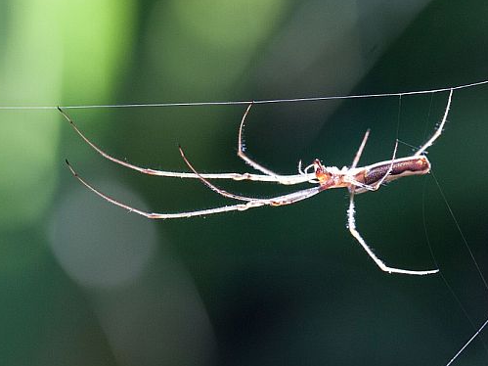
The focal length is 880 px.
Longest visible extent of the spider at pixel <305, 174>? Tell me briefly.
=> About 0.029 metres.
